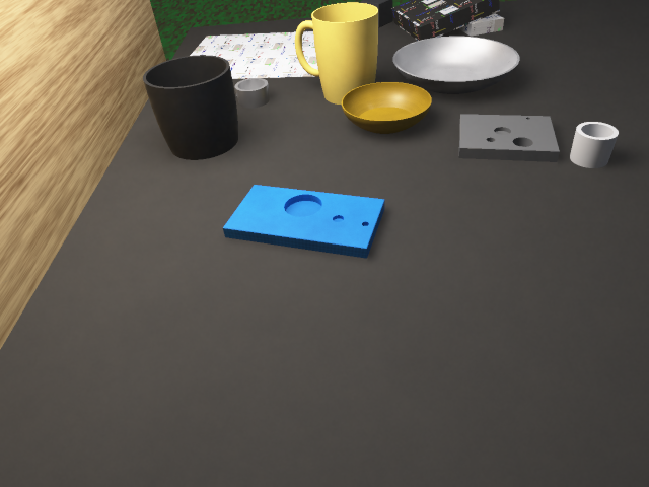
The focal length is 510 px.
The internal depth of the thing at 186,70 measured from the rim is 3.5 inches.
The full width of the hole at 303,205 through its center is 1.5 inches.
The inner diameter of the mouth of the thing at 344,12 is 3.2 inches.
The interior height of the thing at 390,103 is 1.0 inches.
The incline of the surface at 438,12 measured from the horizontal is 12°.
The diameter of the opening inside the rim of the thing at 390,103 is 4.2 inches.
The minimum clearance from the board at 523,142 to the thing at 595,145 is 0.5 inches.
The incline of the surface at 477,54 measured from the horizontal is 42°.
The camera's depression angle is 40°.
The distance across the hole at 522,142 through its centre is 0.8 inches.
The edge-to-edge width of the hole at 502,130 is 0.7 inches.
